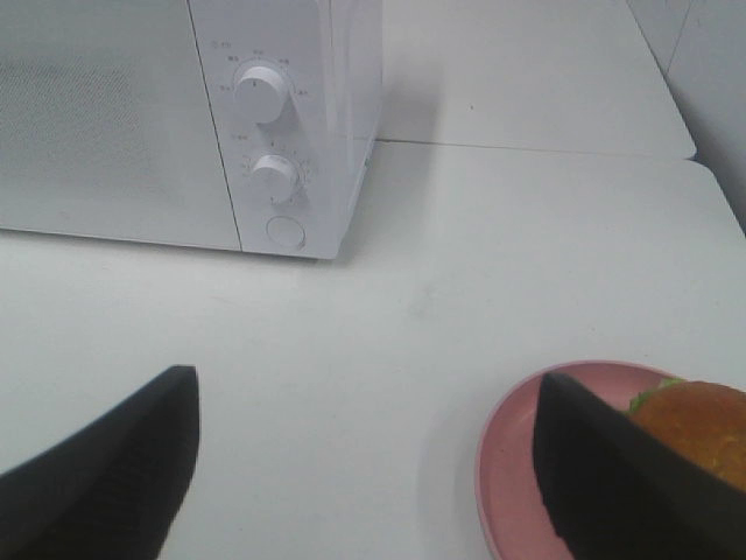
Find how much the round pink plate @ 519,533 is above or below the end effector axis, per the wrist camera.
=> Offset is 8.7 in down.
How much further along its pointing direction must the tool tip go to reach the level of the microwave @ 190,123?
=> I'd say 14.9 in.
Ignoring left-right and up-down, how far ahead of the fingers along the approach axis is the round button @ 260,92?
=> Approximately 13.3 in.
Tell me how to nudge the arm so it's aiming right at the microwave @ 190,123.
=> Slide 5.5 in to the left and 0.2 in up.
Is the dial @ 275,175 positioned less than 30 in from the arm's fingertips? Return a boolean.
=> true
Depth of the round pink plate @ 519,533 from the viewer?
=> Roughly 14.6 in from the viewpoint.
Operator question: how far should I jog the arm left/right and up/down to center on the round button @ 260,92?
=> Move 2.9 in to the left and 1.3 in up.
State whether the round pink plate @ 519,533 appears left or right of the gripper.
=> I'd say right.
